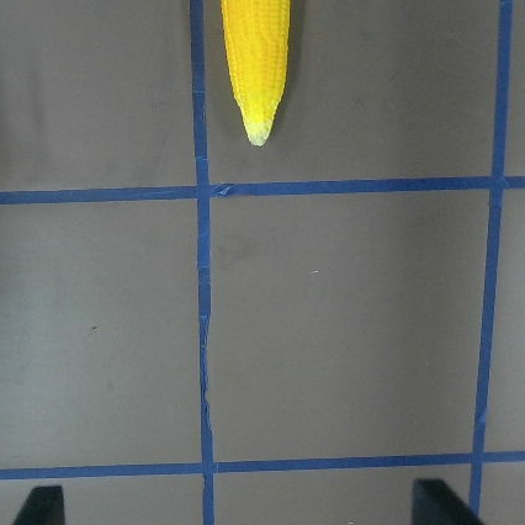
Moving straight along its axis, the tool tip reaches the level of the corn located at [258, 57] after 25.9cm.
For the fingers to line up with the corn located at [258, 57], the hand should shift 3.1cm right.
